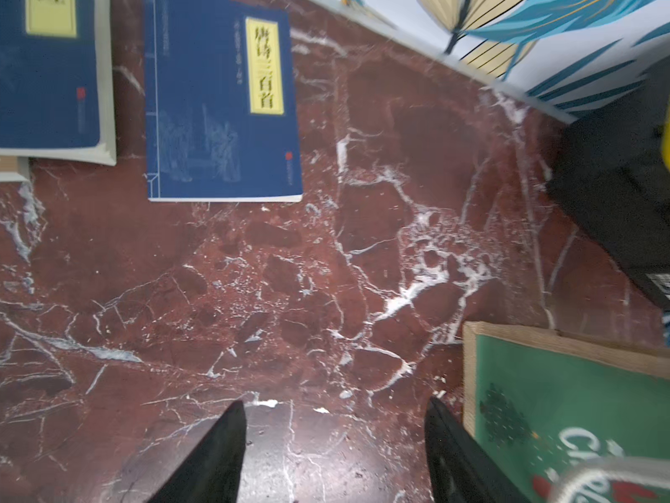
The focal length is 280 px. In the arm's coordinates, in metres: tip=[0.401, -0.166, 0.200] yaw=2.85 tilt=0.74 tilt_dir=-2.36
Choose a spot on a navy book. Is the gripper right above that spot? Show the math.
Navy book: pixel (222, 133)
Where the gripper would land: (256, 341)
Gap right in the image ≈ -0.040 m
Gap up in the image ≈ 0.175 m
Image right, in the arm's axes = (cos(yaw), sin(yaw)) = (cos(2.85), sin(2.85)) = (-0.958, 0.287)
Image up, in the arm's axes = (-sin(yaw), cos(yaw)) = (-0.287, -0.958)
Move = gap right * image right + gap up * image up = -0.040 * (-0.958, 0.287) + 0.175 * (-0.287, -0.958) = (-0.012, -0.179) m
Goal = tip + move = (0.401, -0.166) + (-0.012, -0.179) = (0.389, -0.345) m
Length of the move = sqrt((-0.012)^2 + (-0.179)^2) = 0.179 m
Lined up (within 0.02 m)? 0.179 >= 0.02, so no
